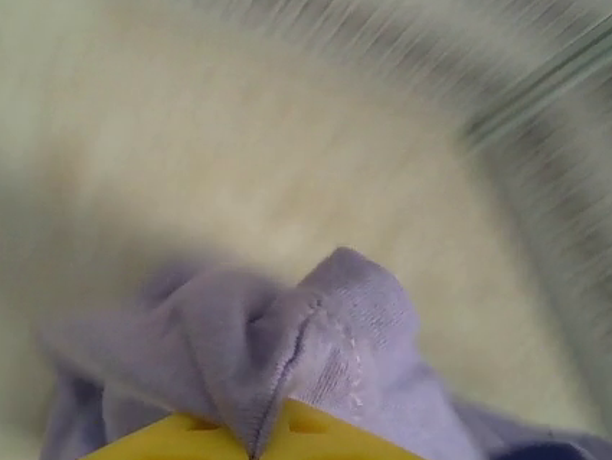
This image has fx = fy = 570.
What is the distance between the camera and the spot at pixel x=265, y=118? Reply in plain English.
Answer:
In camera coordinates, the spot at pixel x=265, y=118 has a depth of 575mm.
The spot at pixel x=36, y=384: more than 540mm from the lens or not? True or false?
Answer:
false
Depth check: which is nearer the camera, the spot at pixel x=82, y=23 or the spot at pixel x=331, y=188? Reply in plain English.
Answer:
Weighing the spot at pixel x=82, y=23 against the spot at pixel x=331, y=188 for camera distance, the nearer is the spot at pixel x=82, y=23.
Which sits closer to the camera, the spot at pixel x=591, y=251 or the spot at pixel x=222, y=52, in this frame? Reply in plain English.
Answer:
In the comparison between the spot at pixel x=591, y=251 and the spot at pixel x=222, y=52, the closer to the camera is the spot at pixel x=222, y=52.
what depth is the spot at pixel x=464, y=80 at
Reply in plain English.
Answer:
The spot at pixel x=464, y=80 sits 822mm from the camera.
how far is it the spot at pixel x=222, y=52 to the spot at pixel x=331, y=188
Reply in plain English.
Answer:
The spot at pixel x=331, y=188 lies at a distance from the spot at pixel x=222, y=52 of about 182mm.
